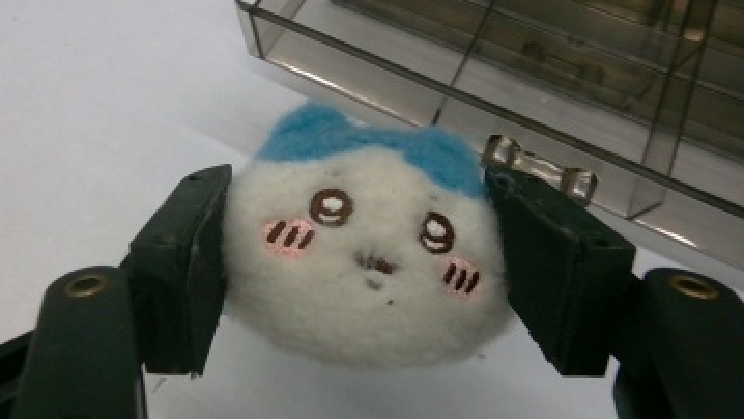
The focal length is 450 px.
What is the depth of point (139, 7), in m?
0.24
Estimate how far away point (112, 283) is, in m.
0.06
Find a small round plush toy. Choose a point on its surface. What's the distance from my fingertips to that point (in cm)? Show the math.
Where the fingertips would meet: pixel (353, 204), depth ≈ 11.2 cm
Small round plush toy: pixel (365, 268), depth ≈ 8.1 cm
Ahead = object depth - fingertip depth = 8.1 - 11.2 = -3.1 cm
Right of the fingertips ≈ 0.0 cm
Down from the fingertips ≈ 0.9 cm
Total distance = √(ahead² + right² + down²) = √((-3.1)² + 0.0² + 0.9²) = 3.2 cm
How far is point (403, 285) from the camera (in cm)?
8.0
